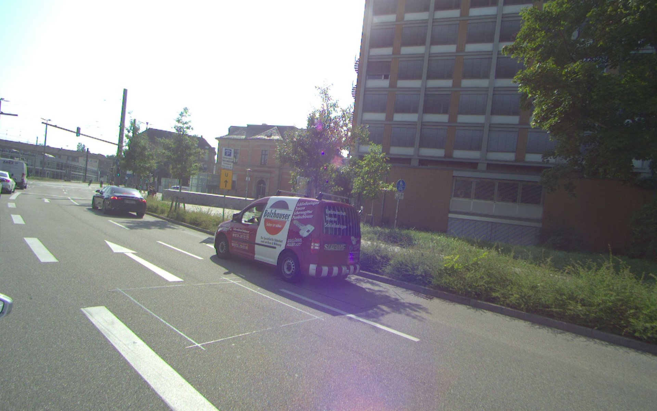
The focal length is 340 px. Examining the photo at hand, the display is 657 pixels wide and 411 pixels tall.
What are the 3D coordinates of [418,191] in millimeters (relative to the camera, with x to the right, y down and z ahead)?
(6587, -1650, 25041)

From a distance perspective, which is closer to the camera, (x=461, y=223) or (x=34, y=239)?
(x=34, y=239)

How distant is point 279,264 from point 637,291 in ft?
21.7

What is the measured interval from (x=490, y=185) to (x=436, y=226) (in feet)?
14.7

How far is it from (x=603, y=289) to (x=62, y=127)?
3968 cm

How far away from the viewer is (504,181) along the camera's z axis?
23.2 metres

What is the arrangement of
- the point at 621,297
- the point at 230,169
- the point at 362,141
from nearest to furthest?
the point at 621,297 → the point at 362,141 → the point at 230,169

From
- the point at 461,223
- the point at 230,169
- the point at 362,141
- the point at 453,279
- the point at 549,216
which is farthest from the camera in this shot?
the point at 461,223

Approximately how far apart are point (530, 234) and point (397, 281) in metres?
18.5

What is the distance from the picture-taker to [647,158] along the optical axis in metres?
10.3

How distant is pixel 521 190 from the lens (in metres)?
22.8

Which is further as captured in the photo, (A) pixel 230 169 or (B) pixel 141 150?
(B) pixel 141 150

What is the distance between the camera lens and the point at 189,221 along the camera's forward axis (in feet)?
55.1

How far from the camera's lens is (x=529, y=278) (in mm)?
6732

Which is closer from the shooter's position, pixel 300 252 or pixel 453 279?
pixel 300 252

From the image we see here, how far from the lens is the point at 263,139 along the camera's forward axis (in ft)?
181

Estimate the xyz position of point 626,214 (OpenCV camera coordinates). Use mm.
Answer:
(17970, -7, 20443)

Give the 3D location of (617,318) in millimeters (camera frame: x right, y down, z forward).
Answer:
(4892, 1695, 5745)

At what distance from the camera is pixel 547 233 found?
21.0m

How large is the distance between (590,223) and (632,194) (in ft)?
8.91

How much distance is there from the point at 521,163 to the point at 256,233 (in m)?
33.4

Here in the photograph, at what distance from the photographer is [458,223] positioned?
24.1 meters

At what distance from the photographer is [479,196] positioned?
2368 cm
